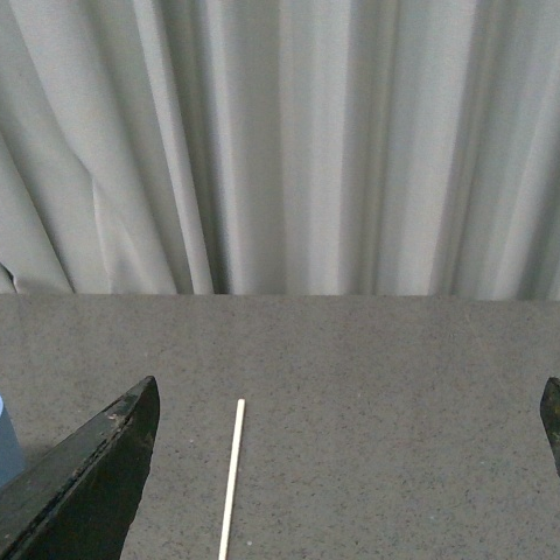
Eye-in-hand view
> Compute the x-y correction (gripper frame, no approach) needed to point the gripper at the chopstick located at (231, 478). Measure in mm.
71mm to the left, then 281mm down
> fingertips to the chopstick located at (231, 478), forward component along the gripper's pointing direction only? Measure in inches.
About 7.5in
